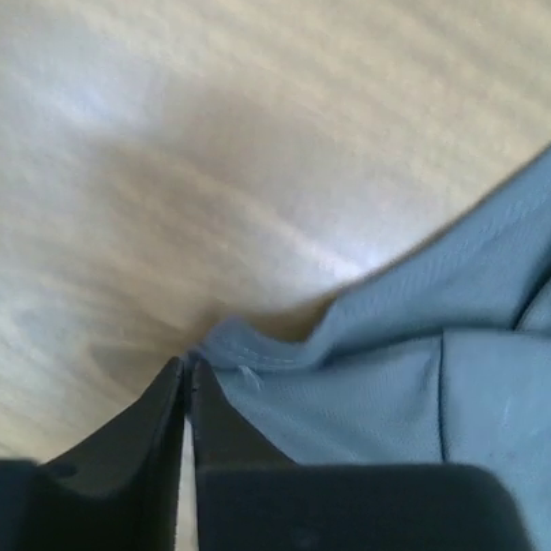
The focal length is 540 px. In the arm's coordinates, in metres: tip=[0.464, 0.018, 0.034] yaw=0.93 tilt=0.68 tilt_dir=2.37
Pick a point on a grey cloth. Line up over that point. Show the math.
Grey cloth: pixel (488, 353)
Where the gripper would land: (184, 359)
Gap right in the image ≈ 0.096 m
Gap up in the image ≈ 0.000 m
Image right, in the arm's axes = (cos(yaw), sin(yaw)) = (cos(0.93), sin(0.93)) = (0.598, 0.802)
Image up, in the arm's axes = (-sin(yaw), cos(yaw)) = (-0.802, 0.598)
Move = gap right * image right + gap up * image up = 0.096 * (0.598, 0.802) + 0.000 * (-0.802, 0.598) = (0.057, 0.077) m
New position = tip + move = (0.464, 0.018) + (0.057, 0.077) = (0.521, 0.095) m
Distance to move = sqrt(0.057^2 + 0.077^2) = 0.096 m
Lined up before moving (within 0.02 m)? 0.096 >= 0.02, so no
